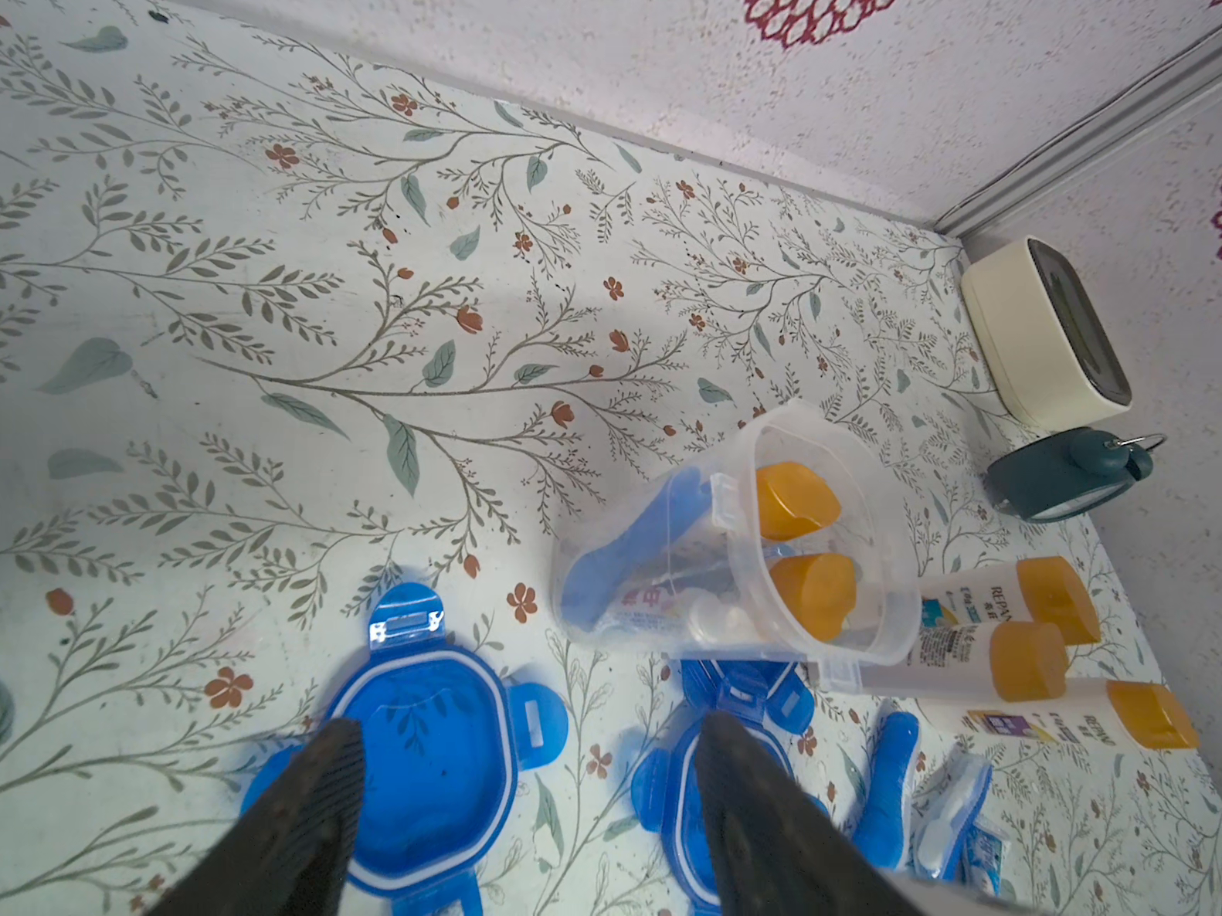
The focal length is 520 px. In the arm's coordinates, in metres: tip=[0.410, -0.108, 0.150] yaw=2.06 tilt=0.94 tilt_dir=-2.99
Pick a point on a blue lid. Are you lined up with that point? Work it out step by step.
Blue lid: at (432, 759)
Going straight down, the gripper lands at: (402, 709)
Gap right in the image ≈ 0.014 m
Gap up in the image ≈ -0.019 m
Image right, in the arm's axes = (cos(yaw), sin(yaw)) = (cos(2.06), sin(2.06)) = (-0.470, 0.883)
Image up, in the arm's axes = (-sin(yaw), cos(yaw)) = (-0.883, -0.470)
Move = gap right · image right + gap up · image up = 0.014 · (-0.470, 0.883) + (-0.019) · (-0.883, -0.470) = (0.010, 0.021) m
New position = tip + move = (0.410, -0.108) + (0.010, 0.021) = (0.420, -0.087) m
Length of the move = √(0.010² + 0.021²) = 0.023 m
Lined up (within 0.02 m)? 0.023 ≥ 0.02, so no
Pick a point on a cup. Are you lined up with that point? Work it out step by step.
Cup: at (737, 551)
Going straight down, the gripper lands at: (402, 709)
Gap right in the image ≈ 0.067 m
Gap up in the image ≈ 0.041 m
Image right, in the arm's axes = (cos(yaw), sin(yaw)) = (cos(2.06), sin(2.06)) = (-0.470, 0.883)
Image up, in the arm's axes = (-sin(yaw), cos(yaw)) = (-0.883, -0.470)
Move = gap right · image right + gap up · image up = 0.067 · (-0.470, 0.883) + 0.041 · (-0.883, -0.470) = (-0.068, 0.040) m
New position = tip + move = (0.410, -0.108) + (-0.068, 0.040) = (0.342, -0.068) m
Length of the move = √((-0.068)² + 0.040²) = 0.079 m
Lined up (within 0.02 m)? 0.079 ≥ 0.02, so no
